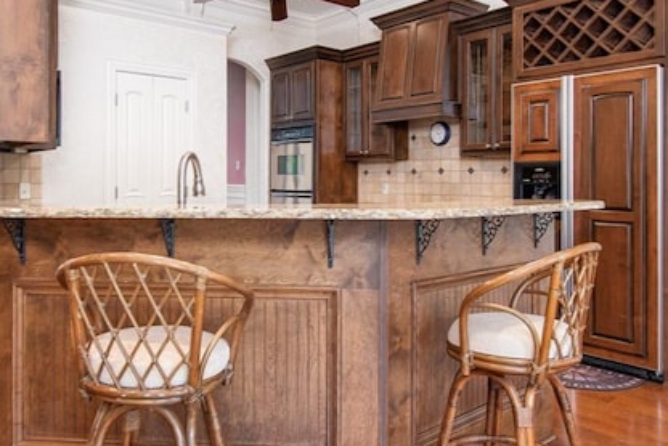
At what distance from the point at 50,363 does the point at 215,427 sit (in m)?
0.70

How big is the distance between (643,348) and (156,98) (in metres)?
4.29

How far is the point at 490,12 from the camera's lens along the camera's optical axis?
15.3 feet

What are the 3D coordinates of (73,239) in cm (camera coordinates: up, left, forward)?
(-6, 89, 205)

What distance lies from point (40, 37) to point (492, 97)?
323 centimetres

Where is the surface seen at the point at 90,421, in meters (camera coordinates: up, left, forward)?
(-0.68, 0.84, 2.10)

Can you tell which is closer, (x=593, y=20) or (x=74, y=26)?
(x=593, y=20)

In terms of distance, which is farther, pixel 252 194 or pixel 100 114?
pixel 252 194

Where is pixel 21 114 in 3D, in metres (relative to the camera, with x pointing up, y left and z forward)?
(0.61, 1.74, 3.32)

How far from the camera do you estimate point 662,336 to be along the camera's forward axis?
358 centimetres

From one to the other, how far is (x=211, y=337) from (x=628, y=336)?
2898 millimetres

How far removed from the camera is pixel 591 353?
3908mm

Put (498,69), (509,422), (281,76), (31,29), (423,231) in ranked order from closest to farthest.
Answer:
(423,231)
(509,422)
(31,29)
(498,69)
(281,76)

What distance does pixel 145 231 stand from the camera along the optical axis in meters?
2.04

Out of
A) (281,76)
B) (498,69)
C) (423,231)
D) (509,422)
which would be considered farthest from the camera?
(281,76)

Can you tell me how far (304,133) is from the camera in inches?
245

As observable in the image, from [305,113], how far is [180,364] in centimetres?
481

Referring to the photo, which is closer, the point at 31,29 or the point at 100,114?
the point at 31,29

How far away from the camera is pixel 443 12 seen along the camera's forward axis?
4.92 m

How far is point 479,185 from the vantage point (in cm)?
530

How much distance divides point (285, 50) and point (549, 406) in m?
5.20

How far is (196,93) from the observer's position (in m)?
5.68

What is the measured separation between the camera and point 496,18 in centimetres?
463
